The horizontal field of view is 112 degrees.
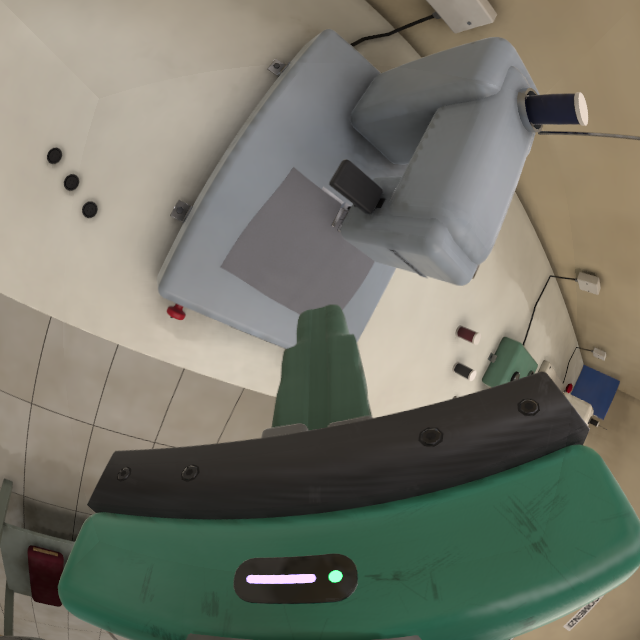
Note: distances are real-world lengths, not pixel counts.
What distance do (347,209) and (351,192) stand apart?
0.402 feet

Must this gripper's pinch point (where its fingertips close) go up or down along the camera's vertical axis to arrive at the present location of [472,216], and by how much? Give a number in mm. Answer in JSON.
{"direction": "up", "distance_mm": 78}

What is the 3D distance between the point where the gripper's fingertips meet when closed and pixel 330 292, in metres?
0.293

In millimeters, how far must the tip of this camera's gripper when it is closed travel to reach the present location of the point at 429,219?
130

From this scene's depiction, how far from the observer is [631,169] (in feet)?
1.268

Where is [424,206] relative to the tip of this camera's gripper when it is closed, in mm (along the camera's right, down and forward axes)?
(76, -88, 74)

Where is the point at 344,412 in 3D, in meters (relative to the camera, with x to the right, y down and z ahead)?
(0.007, 0.025, 0.085)

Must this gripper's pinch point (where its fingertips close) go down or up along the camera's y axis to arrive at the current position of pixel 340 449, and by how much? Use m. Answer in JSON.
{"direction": "down", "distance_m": 0.022}

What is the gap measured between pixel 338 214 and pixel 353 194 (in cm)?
12.0

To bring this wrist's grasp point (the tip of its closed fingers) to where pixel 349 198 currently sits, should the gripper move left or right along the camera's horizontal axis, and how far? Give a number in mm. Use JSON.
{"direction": "right", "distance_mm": 23}

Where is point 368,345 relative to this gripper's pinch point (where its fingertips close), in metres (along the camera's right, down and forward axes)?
(0.090, 0.046, 0.461)

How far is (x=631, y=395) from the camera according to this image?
164.9 centimetres

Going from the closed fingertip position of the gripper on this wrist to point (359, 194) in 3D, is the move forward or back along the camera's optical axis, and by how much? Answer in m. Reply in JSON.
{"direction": "forward", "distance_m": 0.111}

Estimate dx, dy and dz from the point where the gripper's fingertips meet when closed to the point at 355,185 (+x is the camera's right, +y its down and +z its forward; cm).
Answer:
(2.8, -11.6, 10.7)

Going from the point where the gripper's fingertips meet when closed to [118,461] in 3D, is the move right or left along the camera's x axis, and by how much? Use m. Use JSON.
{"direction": "left", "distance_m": 0.055}

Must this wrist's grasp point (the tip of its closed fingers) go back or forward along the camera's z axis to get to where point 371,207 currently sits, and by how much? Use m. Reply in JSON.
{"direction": "forward", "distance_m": 0.121}

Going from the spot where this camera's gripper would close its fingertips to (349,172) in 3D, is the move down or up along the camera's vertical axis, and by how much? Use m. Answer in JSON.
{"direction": "up", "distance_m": 0.125}

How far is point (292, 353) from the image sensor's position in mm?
118

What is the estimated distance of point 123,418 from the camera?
117.4cm
